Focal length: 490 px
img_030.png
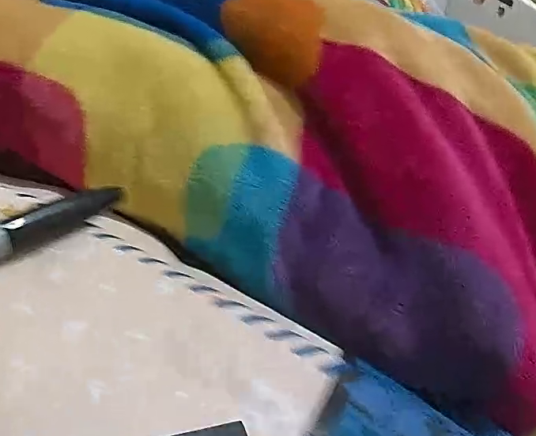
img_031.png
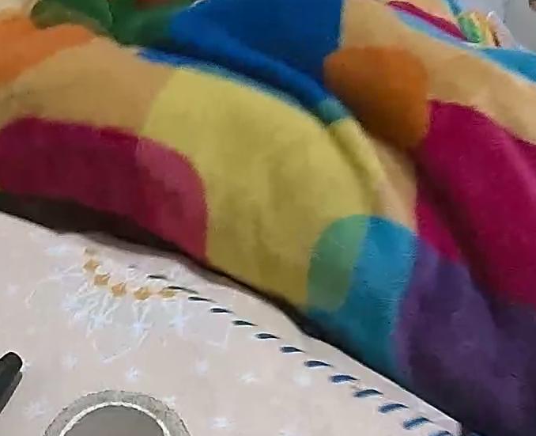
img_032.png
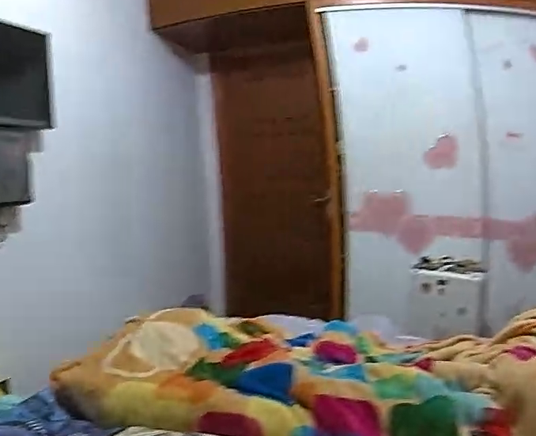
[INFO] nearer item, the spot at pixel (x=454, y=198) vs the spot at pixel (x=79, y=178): The spot at pixel (x=79, y=178)
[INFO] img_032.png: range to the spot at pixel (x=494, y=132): 238 cm
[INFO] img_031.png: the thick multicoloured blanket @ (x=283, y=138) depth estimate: 24 cm
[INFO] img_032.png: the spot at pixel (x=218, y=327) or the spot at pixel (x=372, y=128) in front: The spot at pixel (x=218, y=327)
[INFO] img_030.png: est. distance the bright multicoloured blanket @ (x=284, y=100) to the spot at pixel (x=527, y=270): 14 cm
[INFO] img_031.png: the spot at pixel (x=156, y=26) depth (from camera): 36 cm
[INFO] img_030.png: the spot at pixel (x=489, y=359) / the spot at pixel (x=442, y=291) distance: 3 cm
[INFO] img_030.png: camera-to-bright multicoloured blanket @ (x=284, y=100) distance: 24 cm
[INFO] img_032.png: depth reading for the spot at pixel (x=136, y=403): 95 cm
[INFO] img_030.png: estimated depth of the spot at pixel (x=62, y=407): 11 cm
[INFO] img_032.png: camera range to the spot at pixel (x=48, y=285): 186 cm
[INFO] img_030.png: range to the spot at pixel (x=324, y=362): 15 cm
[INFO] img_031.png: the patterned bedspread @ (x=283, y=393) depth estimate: 15 cm
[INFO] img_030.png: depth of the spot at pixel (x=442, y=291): 19 cm
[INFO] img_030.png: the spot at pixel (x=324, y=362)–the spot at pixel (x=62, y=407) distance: 8 cm
